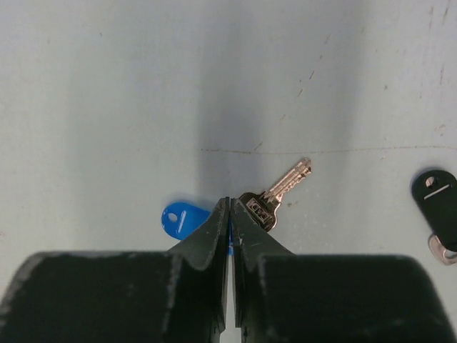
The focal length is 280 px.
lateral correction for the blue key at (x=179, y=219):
left
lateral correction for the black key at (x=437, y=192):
right
